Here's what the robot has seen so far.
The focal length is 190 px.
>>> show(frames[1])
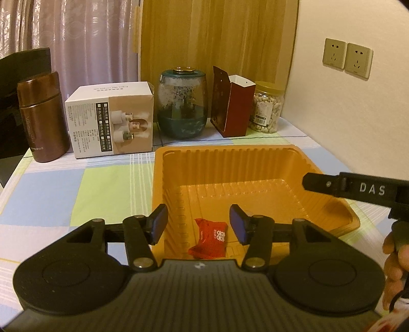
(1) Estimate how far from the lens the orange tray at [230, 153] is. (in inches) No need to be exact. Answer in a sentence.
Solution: The distance between the lens and the orange tray at [230, 153] is 13 inches.
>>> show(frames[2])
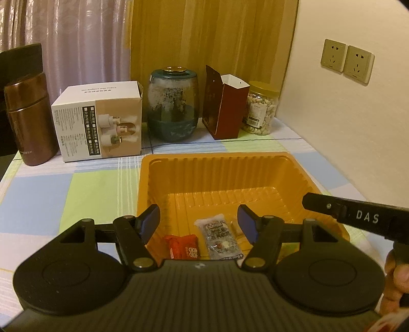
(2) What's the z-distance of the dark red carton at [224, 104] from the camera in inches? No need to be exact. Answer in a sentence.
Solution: The camera sees the dark red carton at [224, 104] at a depth of 17 inches.
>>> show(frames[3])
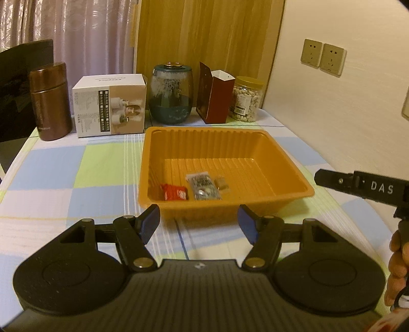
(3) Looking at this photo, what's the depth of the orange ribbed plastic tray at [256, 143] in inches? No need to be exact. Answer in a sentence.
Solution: Along the camera's viewing axis, the orange ribbed plastic tray at [256, 143] is 17 inches out.
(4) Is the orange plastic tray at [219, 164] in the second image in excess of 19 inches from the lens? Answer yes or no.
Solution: No.
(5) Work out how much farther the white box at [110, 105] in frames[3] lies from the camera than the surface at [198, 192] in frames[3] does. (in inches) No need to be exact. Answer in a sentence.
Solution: The white box at [110, 105] in frames[3] is more remote from the camera than the surface at [198, 192] in frames[3] by 4 inches.
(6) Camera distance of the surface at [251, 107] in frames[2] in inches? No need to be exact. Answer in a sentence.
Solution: The scene depth at the surface at [251, 107] in frames[2] is 19 inches.
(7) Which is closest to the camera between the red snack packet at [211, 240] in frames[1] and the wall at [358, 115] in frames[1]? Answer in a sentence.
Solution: Between the wall at [358, 115] in frames[1] and the red snack packet at [211, 240] in frames[1], the nearer to the camera turns out to be the red snack packet.
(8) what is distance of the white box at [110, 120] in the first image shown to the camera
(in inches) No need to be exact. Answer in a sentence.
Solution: The camera is separated from the white box at [110, 120] in the first image shown by 13 inches.
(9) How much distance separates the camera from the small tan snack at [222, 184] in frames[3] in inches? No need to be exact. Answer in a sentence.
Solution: The picture puts the small tan snack at [222, 184] in frames[3] at a depth of 13 inches.
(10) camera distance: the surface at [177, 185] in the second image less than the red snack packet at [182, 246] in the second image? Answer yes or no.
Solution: No.
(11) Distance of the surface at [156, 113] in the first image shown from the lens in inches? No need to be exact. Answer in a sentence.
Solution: The surface at [156, 113] in the first image shown has a depth from the camera of 18 inches.
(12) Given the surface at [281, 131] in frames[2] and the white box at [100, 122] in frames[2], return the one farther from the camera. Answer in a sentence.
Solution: Comparing the white box at [100, 122] in frames[2] and the surface at [281, 131] in frames[2], the more distant object is the surface at [281, 131] in frames[2].
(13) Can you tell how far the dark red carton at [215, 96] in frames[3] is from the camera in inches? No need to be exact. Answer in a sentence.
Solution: Measured from the camera, the dark red carton at [215, 96] in frames[3] is 20 inches away.
